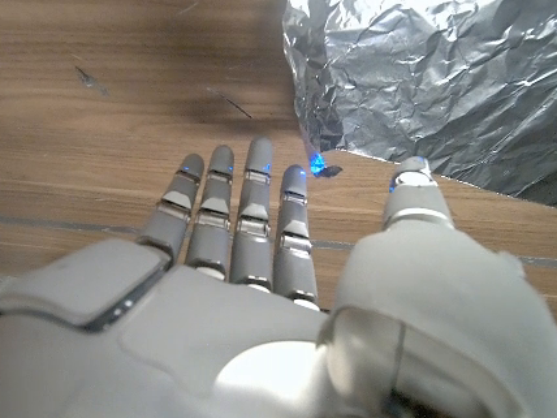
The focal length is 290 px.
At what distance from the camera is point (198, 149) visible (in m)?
0.26

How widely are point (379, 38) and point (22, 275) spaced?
77.7 centimetres

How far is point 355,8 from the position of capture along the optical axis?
15.9 cm

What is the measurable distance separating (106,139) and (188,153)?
0.243 feet

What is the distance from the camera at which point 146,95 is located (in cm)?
21.9

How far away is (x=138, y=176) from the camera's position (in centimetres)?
29.8

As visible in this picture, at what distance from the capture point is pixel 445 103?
198mm

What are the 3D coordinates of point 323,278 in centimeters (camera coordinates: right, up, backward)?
(7.1, -10.1, -45.4)

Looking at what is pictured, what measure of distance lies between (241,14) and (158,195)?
21.1 cm

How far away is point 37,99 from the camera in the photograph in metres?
0.23

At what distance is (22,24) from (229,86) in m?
0.13

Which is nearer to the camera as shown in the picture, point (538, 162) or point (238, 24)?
point (238, 24)

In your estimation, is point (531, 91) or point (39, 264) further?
point (39, 264)

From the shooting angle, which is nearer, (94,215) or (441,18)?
(441,18)

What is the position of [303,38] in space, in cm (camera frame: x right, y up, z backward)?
(1.5, 9.2, -17.2)

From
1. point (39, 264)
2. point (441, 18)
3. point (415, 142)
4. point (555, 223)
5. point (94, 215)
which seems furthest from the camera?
point (39, 264)

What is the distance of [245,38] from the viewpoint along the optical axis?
179mm

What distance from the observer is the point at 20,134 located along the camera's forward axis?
26.8cm

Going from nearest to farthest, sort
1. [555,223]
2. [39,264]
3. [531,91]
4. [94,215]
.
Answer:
1. [531,91]
2. [555,223]
3. [94,215]
4. [39,264]

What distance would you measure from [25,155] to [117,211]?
3.99 inches

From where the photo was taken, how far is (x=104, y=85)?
0.706 feet

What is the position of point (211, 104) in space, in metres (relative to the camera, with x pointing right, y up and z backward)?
(-0.050, 0.072, -0.219)

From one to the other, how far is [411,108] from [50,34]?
0.24m
